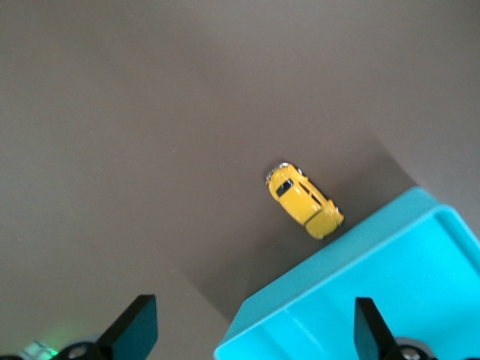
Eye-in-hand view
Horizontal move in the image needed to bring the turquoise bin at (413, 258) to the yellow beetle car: left.
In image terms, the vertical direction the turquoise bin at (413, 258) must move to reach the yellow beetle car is up.
